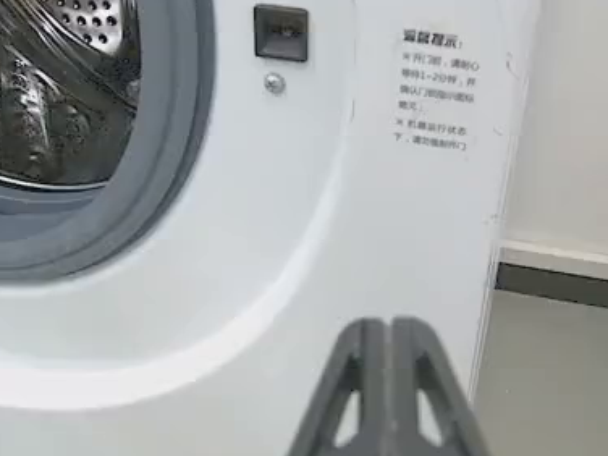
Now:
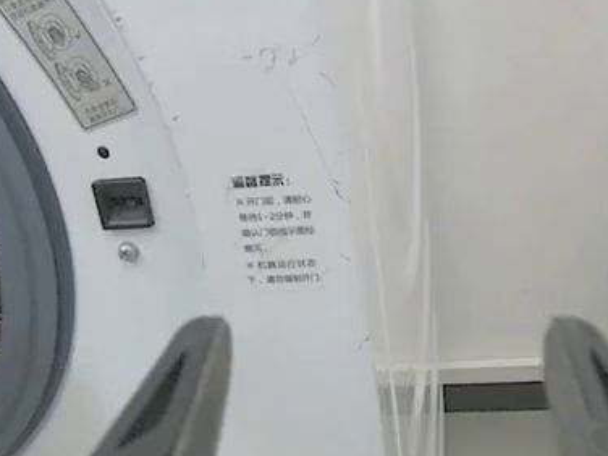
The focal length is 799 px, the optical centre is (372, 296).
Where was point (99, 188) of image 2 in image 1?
[260, 12]
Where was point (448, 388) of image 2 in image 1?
[503, 267]
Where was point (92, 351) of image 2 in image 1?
[216, 173]
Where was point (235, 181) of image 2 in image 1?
[407, 34]
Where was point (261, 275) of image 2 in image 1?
[408, 134]
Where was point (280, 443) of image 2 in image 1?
[383, 298]
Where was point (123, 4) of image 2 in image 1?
out of view
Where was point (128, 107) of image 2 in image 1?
out of view
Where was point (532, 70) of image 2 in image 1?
out of view
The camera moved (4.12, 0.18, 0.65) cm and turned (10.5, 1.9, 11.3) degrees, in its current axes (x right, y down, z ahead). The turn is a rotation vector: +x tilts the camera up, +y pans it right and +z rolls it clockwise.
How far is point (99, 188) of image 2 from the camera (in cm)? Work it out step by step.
Same point in image 1: (260, 12)
Lens distortion: small
Corrected for the turn = (260, 12) rotated by (-10.5, -1.9, -11.3) degrees = (201, 195)
Parallax in x = 201 - 99 = 102 px
Pixels from centre = 201 - 372 = -171 px
Depth = (focal length · move right - pixels from centre · move ahead) / parallax = (799 · 4.12 - (-171) · 0.65) / 102 = (3291.88 - (-111.15)) / 102 = 3403.03 / 102 = 33.4 cm
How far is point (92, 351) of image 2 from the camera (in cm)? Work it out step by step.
Same point in image 1: (216, 173)
Lens distortion: small
Corrected for the turn = (216, 173) rotated by (-10.5, -1.9, -11.3) degrees = (183, 355)
Parallax in x = 183 - 92 = 91 px
Pixels from centre = 183 - 372 = -189 px
Depth = (focal length · move right - pixels from centre · move ahead) / parallax = (799 · 4.12 - (-189) · 0.65) / 91 = (3291.88 - (-122.85)) / 91 = 3414.73 / 91 = 37.5 cm
